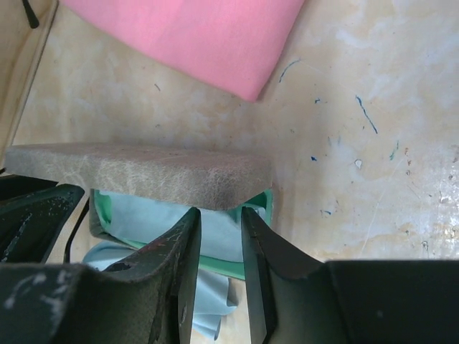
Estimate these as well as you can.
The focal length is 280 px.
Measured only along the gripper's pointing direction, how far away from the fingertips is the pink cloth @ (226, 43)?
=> Around 91mm.
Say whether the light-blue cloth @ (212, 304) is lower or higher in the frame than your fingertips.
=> Lower.
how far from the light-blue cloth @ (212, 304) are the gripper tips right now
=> Around 98mm.
